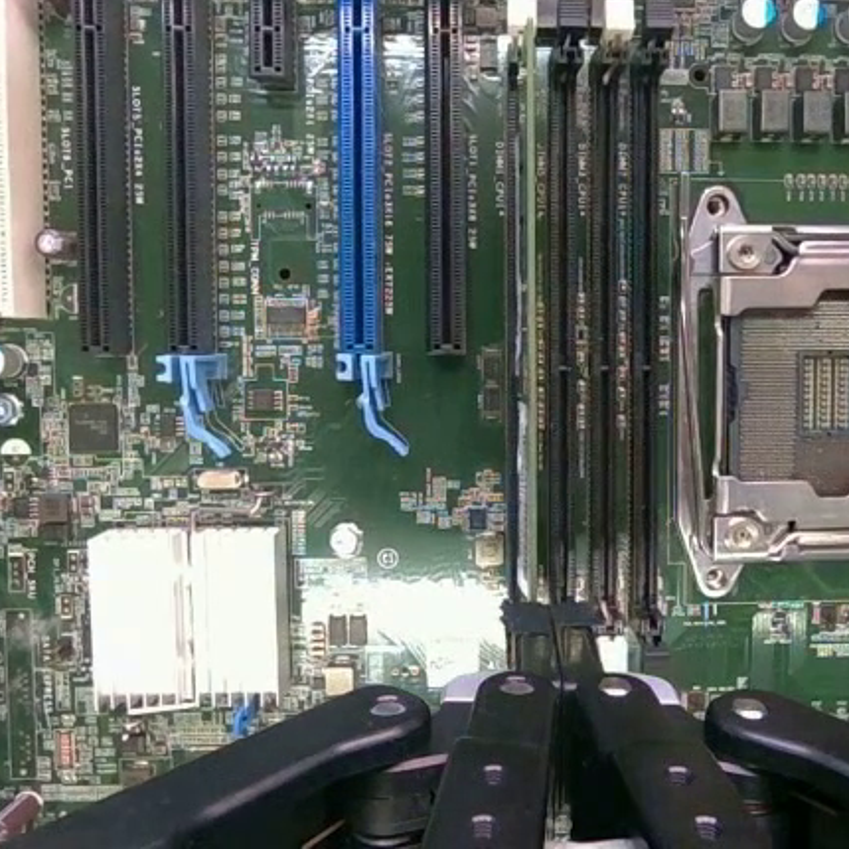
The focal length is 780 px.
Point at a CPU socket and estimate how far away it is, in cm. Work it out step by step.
Position in the image: (832, 423)
Endpoints: (836, 226), (836, 559)
Span in pixels = 559 - 226 = 333 px
Real span ~ 8.3 cm
Depth = focal length * real span / span in pixels = 780 * 8.3 / 333 = 19.4 cm
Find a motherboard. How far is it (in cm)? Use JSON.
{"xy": [389, 275], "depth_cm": 19.2}
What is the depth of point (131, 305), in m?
0.189
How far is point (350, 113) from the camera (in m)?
0.183
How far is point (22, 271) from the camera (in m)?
0.177
